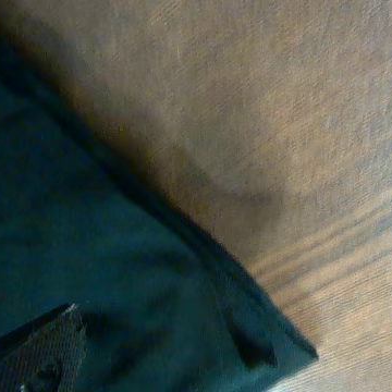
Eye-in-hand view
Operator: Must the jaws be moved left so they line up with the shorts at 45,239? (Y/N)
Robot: Y.
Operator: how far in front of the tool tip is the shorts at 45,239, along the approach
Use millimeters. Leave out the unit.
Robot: 83
